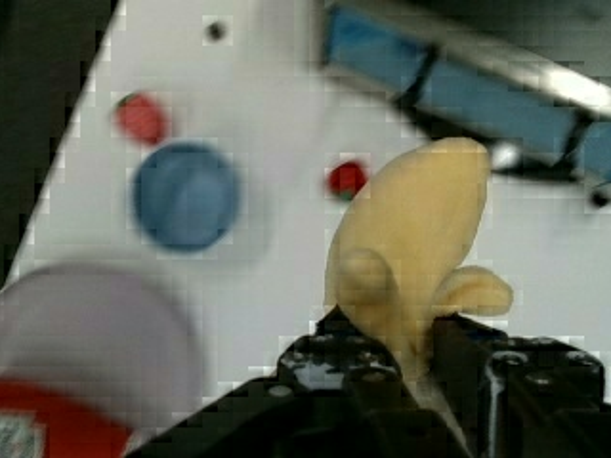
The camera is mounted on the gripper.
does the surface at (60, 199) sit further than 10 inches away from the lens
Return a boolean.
True

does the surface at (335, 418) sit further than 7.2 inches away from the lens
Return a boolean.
False

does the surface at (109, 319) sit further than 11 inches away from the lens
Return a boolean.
True

